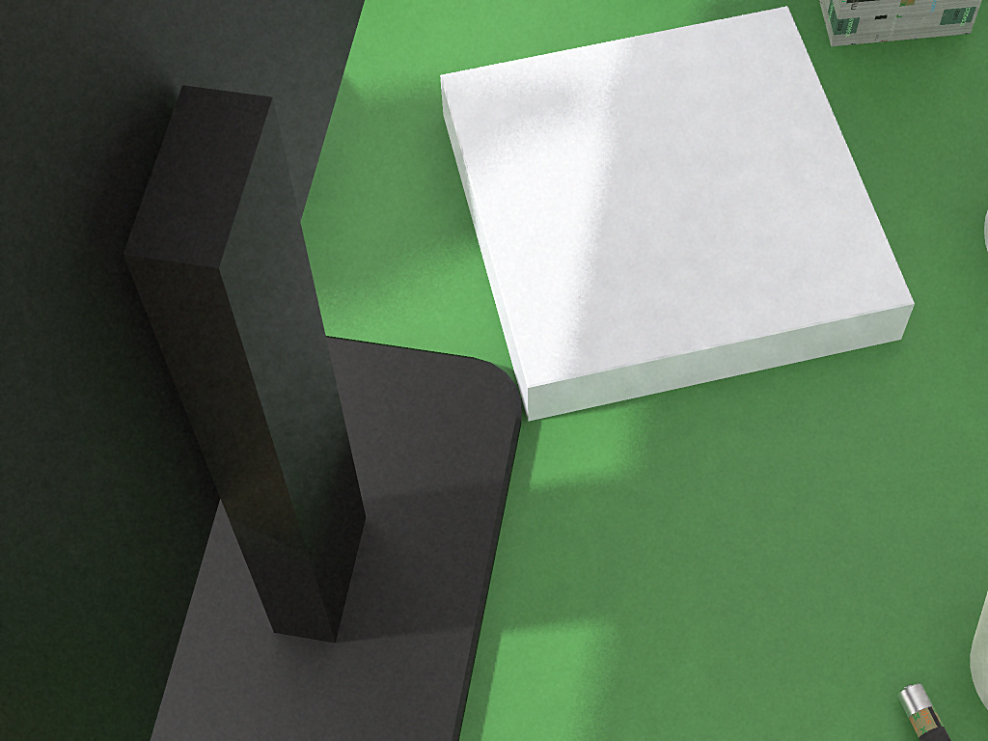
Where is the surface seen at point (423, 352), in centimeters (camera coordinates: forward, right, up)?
(71.0, -3.1, 0.8)

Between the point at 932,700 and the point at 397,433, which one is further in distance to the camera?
the point at 397,433

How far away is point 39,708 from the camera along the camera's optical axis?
1.334 feet

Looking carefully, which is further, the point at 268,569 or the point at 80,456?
the point at 268,569

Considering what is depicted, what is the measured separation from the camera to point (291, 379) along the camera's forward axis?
0.507 m

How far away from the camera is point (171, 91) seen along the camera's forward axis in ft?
1.434

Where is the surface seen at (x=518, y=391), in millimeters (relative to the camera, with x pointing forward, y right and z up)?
(711, 11, -9)

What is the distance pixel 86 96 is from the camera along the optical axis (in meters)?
0.379

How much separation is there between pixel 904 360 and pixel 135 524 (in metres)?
0.380

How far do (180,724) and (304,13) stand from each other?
10.75 inches

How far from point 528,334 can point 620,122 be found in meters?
0.119

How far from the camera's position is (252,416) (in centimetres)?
48.2

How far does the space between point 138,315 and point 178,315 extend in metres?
0.011

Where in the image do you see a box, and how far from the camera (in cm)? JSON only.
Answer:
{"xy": [669, 212], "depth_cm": 71.8}

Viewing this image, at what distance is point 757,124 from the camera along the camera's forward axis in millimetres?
740

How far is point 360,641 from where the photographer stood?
2.122 feet

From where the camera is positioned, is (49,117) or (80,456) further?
(80,456)

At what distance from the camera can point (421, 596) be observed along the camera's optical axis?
2.150ft
